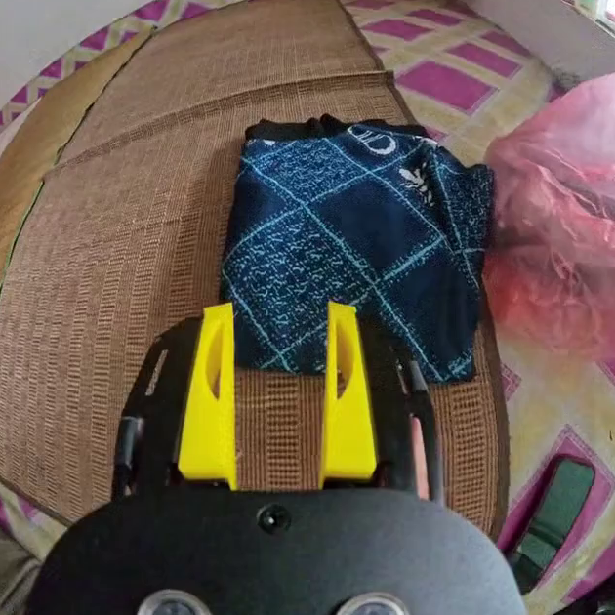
Q: How far is it from the spot at (159, 159) over to the spot at (410, 268) (m)?
A: Straight line: 0.470 m.
Q: From the camera's point of view, which is nearer: the spot at (262, 468) or the spot at (222, 186)?
A: the spot at (262, 468)
Q: depth of the spot at (75, 111)
(Unit: m)
A: It's about 0.613 m away.
